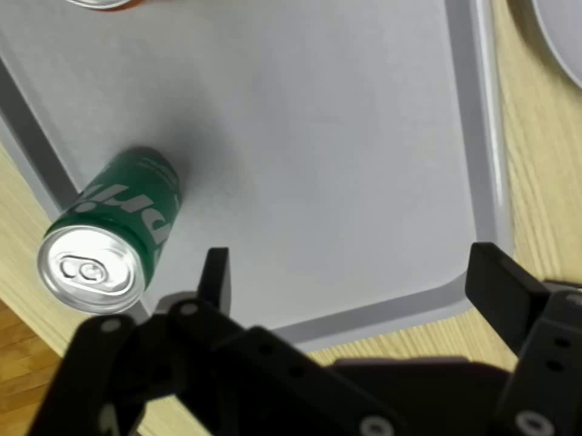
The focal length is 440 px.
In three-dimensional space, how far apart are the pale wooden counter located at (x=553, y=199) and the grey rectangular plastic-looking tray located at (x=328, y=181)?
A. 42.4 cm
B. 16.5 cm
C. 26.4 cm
B. 16.5 cm
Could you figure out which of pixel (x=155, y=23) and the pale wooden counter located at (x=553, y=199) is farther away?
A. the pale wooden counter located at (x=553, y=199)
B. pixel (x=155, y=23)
A. the pale wooden counter located at (x=553, y=199)
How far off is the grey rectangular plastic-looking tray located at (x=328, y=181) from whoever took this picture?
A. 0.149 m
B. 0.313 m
B. 0.313 m
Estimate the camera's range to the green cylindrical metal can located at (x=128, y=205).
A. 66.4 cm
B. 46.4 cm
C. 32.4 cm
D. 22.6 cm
D. 22.6 cm
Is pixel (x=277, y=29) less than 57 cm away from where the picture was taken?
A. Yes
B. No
A. Yes
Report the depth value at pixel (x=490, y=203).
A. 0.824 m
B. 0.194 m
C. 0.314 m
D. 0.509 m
C. 0.314 m
